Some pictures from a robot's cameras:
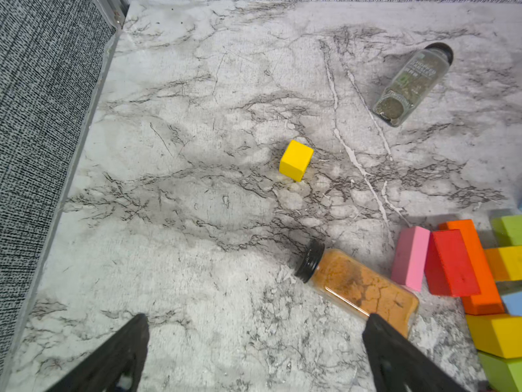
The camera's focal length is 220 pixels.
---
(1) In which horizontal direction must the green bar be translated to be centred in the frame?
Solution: Left.
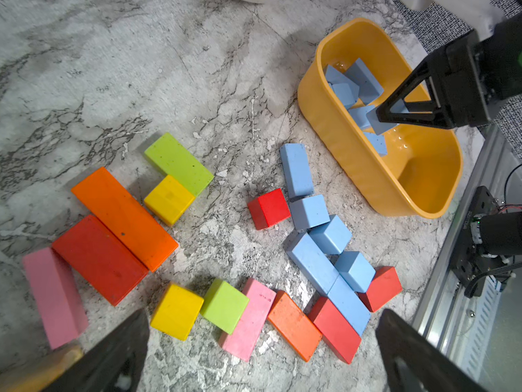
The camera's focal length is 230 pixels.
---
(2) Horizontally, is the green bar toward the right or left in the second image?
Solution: Left.
